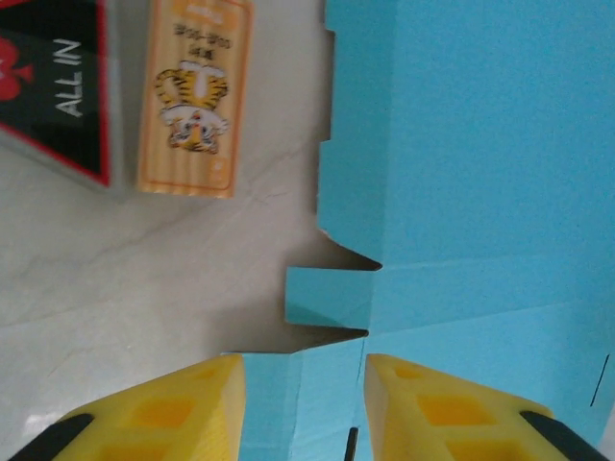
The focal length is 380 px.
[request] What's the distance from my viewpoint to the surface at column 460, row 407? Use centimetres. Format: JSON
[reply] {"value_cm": 7.0}
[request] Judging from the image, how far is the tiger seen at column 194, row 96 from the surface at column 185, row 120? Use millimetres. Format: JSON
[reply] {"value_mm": 7}
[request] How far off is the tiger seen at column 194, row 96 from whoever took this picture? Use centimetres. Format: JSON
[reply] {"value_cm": 11.0}
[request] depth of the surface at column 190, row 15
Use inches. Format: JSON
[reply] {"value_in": 4.2}
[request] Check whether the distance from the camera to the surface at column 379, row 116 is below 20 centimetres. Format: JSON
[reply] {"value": true}
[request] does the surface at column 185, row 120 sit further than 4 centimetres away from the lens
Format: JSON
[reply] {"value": true}
